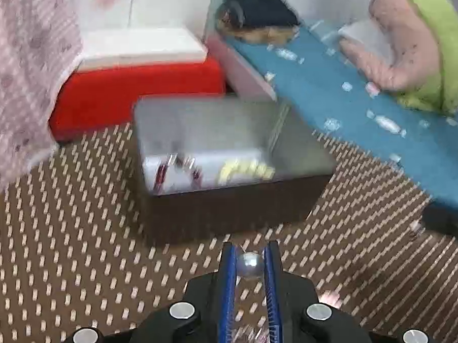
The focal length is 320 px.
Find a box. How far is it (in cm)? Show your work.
Pixel: (235, 136)
Endpoints: (234, 98), (234, 232)
Size in pixels = 232 - 98 = 134 px
Physical size ≈ 11.5 cm
Distance from the camera = focal length * physical size / size in pixels = 320 * 11.5 / 134 = 27.5 cm
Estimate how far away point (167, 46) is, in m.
1.17
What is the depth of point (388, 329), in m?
0.22
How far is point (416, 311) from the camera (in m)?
0.24
